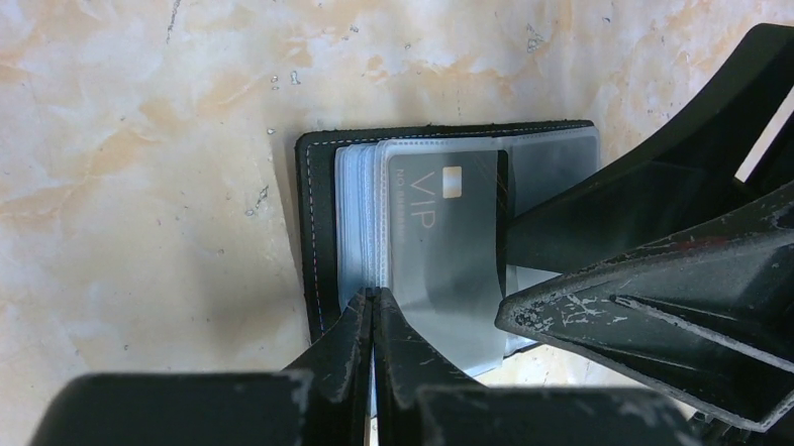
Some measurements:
- Find the left/right offset of the grey card near (444, 285) relative to the tips of the gripper. Give it in centimeters. No need to be exact.
- Right: 3 centimeters.
- How far must the end effector move forward until its tips are level with the grey card near (444, 285) in centimeters? No need to be exact.
- 1 centimeter.
